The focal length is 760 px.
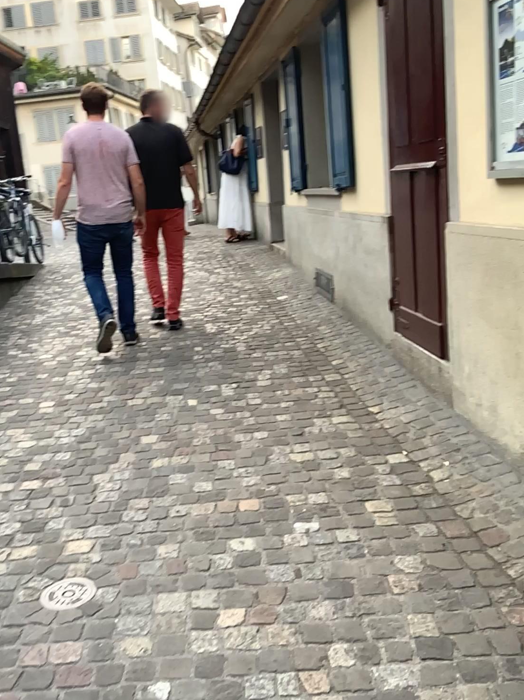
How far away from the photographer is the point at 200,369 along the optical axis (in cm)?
492

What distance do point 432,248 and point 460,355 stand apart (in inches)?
22.1

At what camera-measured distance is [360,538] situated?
111 inches

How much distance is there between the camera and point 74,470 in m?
3.54

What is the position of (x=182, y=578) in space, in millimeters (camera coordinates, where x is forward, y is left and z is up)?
(2627, 275, -783)

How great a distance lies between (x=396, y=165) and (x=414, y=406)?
4.28ft

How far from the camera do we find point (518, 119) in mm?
2779

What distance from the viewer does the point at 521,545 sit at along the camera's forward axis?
2.66 meters

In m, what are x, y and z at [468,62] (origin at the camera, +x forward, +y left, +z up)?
(3.19, -0.86, 1.19)

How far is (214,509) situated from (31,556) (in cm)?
73

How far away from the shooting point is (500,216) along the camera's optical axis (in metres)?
3.01

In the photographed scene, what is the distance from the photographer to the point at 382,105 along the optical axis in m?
4.57

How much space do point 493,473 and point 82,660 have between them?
179 centimetres

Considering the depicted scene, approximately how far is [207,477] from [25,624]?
3.75ft

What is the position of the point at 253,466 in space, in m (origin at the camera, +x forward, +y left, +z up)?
(3.48, 0.04, -0.53)

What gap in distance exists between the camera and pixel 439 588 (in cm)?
248

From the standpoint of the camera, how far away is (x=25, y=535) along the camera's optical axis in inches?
118

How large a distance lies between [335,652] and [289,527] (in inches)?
29.2
